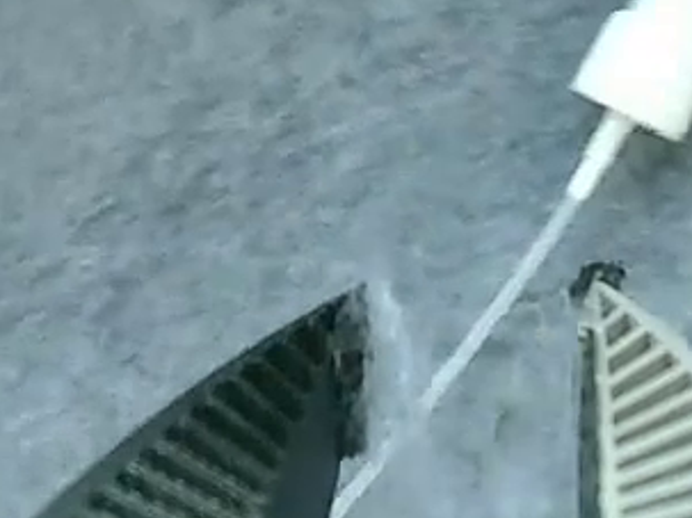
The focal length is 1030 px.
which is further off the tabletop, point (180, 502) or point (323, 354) Point (180, 502)
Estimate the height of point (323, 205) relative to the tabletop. Roughly 0.0 inches
